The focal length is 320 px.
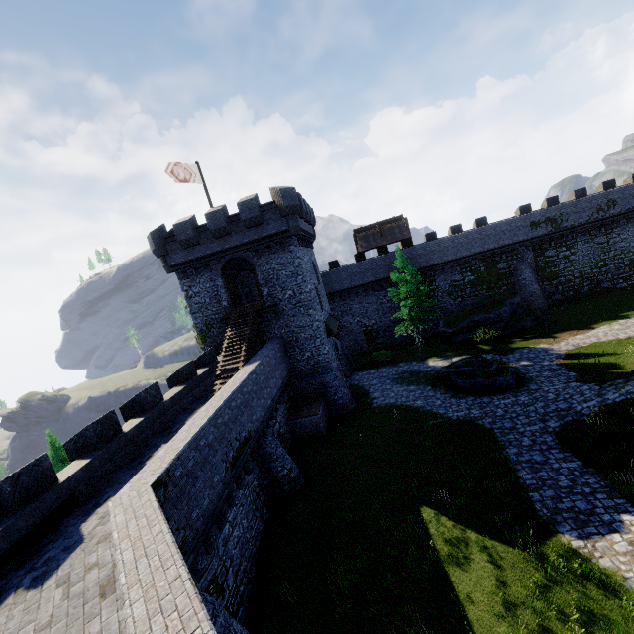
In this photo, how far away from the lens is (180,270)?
79.6 feet

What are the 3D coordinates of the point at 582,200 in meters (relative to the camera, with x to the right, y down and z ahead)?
(27.48, -12.03, 32.75)

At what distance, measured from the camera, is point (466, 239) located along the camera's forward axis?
34.7m

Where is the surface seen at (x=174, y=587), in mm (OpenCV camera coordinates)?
(-2328, 4437, 5191)

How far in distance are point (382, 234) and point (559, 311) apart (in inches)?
771

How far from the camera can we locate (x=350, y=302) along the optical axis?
124ft

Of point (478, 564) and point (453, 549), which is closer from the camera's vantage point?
point (478, 564)

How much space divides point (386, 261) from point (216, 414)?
92.5 feet

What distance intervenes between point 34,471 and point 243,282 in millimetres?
24165

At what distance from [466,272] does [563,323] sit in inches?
413

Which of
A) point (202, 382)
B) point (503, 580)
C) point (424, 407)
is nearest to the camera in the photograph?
point (503, 580)

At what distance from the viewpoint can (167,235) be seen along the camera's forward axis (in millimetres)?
23984

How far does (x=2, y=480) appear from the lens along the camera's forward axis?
8.98 meters

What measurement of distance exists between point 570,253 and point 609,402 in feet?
85.1

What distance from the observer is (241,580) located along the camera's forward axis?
1222cm

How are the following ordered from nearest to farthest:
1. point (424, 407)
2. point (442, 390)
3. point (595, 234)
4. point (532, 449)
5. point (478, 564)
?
point (478, 564), point (532, 449), point (424, 407), point (442, 390), point (595, 234)

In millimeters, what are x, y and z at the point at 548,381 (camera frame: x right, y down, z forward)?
(14229, 3991, 19500)

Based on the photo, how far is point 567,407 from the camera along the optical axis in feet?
53.2

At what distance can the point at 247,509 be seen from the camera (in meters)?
14.0

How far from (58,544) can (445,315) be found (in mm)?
36329

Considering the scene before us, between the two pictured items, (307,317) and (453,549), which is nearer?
(453,549)

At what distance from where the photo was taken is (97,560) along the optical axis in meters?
7.84

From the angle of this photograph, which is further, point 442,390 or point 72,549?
point 442,390
